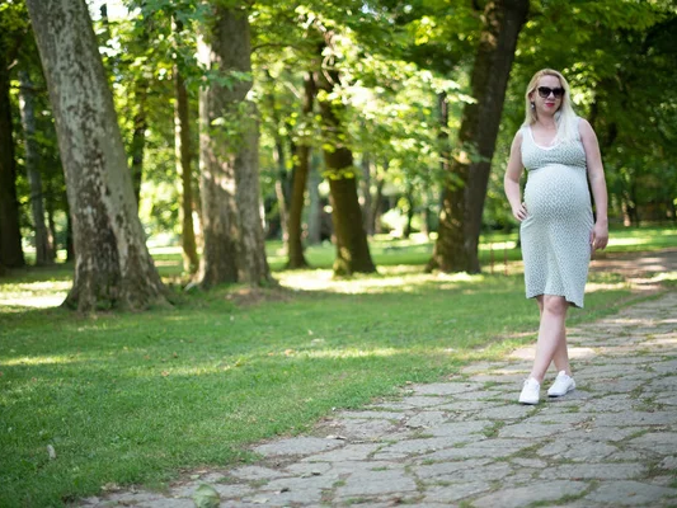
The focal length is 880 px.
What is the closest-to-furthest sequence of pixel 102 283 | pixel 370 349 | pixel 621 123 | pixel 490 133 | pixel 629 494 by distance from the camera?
pixel 629 494, pixel 370 349, pixel 102 283, pixel 490 133, pixel 621 123

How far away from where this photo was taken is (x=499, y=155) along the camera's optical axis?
3434 centimetres

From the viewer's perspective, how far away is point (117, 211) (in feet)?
43.7

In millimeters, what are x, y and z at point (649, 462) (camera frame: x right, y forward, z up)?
(1587, 4526, -1066)

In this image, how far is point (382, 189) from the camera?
62.4 metres

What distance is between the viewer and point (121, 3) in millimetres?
12225

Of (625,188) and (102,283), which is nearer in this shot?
(102,283)

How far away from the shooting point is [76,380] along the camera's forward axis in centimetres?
792

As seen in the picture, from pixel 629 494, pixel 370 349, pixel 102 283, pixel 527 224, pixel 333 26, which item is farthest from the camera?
pixel 333 26

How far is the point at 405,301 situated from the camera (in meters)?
14.9

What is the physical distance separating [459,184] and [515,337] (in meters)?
8.34

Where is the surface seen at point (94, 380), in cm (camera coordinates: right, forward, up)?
(-219, 790, -113)

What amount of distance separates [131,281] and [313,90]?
11.6 meters

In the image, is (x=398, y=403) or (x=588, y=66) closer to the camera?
(x=398, y=403)

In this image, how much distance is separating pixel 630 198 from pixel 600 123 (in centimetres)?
3185

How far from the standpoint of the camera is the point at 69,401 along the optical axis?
6901 millimetres

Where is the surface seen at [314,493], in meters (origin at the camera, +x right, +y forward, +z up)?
(-0.12, 4.42, -1.20)

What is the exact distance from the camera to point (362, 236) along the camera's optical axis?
2154 centimetres

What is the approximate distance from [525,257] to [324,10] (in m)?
9.99

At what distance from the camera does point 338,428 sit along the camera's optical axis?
5817 mm

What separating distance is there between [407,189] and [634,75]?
2656cm

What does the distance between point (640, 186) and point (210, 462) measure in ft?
176

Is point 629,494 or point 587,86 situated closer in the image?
point 629,494
